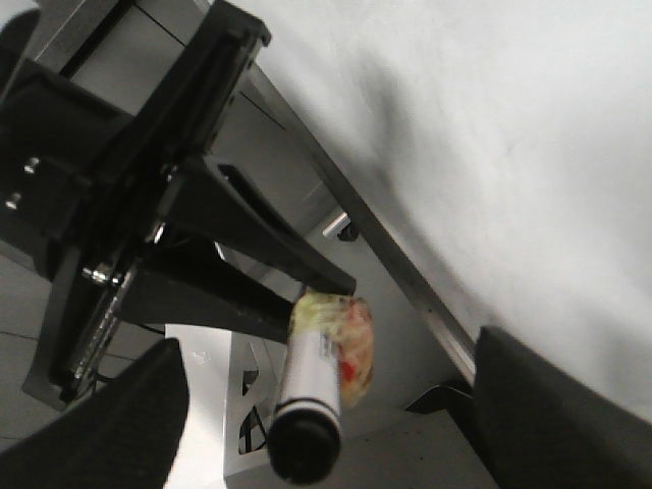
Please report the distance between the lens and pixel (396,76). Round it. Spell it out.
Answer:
twenty-four centimetres
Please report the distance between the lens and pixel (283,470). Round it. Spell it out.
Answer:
ten centimetres
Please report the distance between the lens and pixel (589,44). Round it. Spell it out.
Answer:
fourteen centimetres
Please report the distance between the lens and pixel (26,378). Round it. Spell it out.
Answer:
seventeen centimetres
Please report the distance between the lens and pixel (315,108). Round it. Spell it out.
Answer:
thirty-five centimetres
